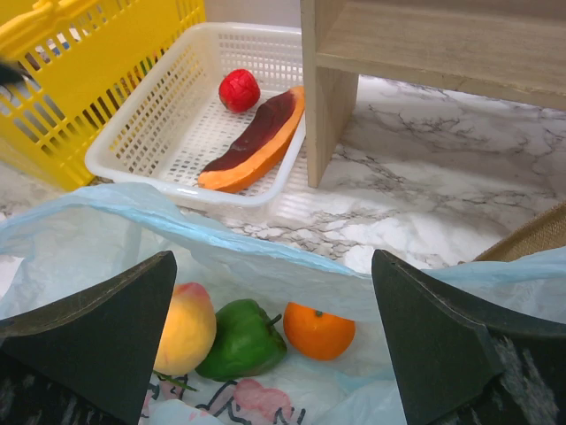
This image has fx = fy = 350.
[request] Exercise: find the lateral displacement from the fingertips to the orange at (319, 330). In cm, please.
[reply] 4.1 cm right
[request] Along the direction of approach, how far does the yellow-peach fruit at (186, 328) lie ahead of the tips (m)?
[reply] ~0.040 m
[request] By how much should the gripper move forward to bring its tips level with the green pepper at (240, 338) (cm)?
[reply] ~4.5 cm
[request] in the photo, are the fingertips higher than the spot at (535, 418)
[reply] yes
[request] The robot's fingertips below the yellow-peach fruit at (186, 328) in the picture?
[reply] no
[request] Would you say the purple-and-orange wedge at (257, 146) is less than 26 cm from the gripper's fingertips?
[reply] no
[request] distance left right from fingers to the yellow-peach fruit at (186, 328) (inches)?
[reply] 3.2 in left
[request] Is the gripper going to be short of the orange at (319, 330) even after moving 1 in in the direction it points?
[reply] yes
